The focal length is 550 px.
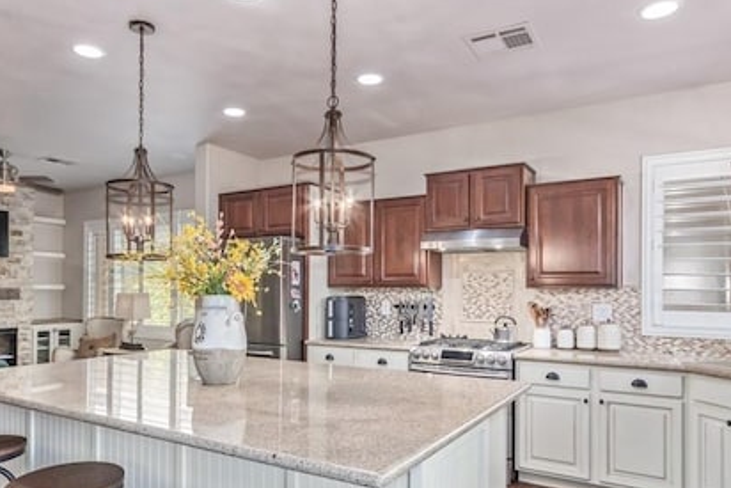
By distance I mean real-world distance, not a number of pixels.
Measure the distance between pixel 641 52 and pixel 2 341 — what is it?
285 inches

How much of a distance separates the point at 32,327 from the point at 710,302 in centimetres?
735

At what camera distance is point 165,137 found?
16.6ft

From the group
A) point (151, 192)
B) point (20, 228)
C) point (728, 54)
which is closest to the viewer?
point (151, 192)

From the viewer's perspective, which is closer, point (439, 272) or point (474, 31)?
point (474, 31)

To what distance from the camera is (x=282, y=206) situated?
16.5ft

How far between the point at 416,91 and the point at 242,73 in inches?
47.5

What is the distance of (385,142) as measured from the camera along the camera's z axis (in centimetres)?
518

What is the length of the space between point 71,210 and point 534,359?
22.4ft

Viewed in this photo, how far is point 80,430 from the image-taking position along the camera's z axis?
2264mm

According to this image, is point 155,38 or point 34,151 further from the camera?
point 34,151

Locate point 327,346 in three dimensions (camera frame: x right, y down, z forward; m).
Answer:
(-0.33, 0.89, 4.61)

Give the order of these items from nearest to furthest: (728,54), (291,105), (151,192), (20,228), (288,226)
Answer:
(151,192) < (728,54) < (291,105) < (288,226) < (20,228)

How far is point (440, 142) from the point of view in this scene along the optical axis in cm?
492

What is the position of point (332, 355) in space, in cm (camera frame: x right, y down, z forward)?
(-29, 95, 456)

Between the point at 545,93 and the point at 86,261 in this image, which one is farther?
the point at 86,261

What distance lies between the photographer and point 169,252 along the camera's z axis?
2.39 meters

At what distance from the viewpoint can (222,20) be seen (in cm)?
291

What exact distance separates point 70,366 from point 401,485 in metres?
2.00

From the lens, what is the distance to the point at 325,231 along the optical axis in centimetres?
208

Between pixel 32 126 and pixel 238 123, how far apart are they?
1857 millimetres

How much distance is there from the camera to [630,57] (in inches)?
137

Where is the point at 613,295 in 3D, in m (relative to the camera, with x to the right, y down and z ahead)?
(1.83, 0.40, 4.16)
